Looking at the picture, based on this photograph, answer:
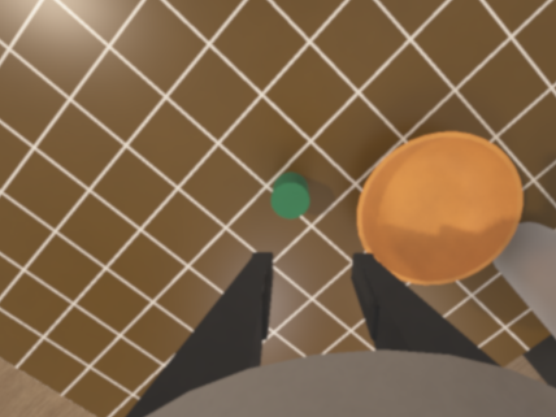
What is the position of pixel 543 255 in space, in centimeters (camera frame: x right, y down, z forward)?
(16.3, 2.7, 18.5)

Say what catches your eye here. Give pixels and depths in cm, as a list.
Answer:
- cylinder [290,195]: 19.5 cm
- bowl [439,208]: 21.4 cm

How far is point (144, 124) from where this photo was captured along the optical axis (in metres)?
0.21

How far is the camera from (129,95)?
199 millimetres

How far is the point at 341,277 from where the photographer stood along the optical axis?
0.802 ft

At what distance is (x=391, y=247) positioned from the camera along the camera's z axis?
0.22 m

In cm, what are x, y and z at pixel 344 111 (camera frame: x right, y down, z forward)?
(4.5, -6.6, 19.5)

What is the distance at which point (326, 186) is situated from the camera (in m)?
0.22

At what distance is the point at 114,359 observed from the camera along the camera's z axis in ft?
0.94

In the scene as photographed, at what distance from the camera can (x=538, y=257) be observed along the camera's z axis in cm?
18.7

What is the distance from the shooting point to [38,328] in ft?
0.91
